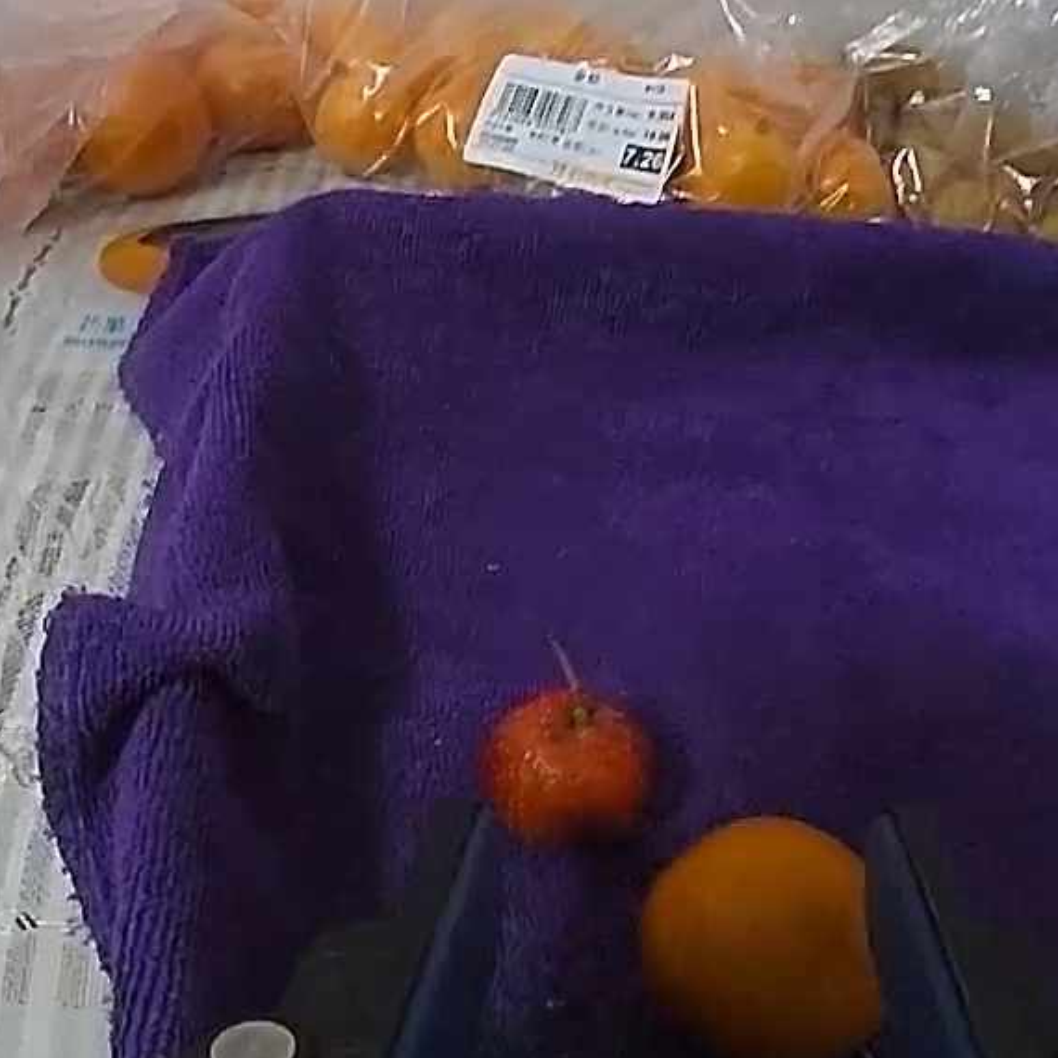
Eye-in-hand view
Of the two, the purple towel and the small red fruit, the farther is the purple towel.
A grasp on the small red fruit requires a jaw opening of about 2.4 cm.
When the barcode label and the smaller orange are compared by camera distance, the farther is the barcode label.
